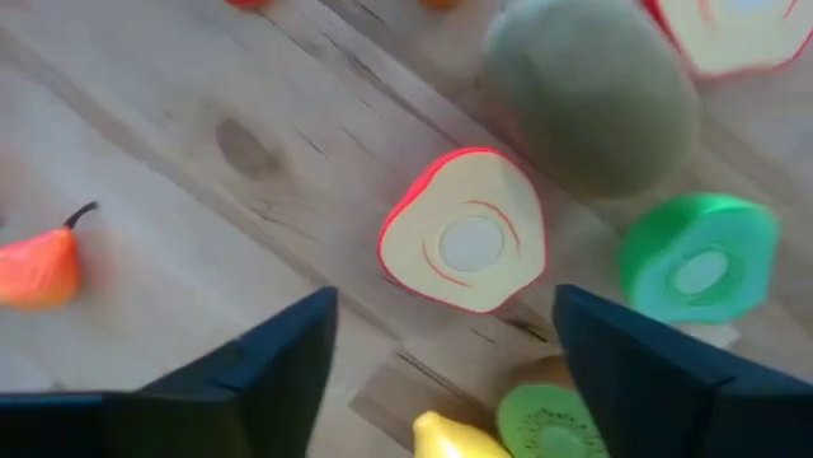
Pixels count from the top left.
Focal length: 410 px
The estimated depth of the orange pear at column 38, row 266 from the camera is 16.8 cm.
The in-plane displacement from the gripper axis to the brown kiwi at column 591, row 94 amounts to 3.7 cm to the right and 5.1 cm up.
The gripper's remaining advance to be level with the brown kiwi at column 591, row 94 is 1.9 cm.
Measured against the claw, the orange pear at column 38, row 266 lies left.
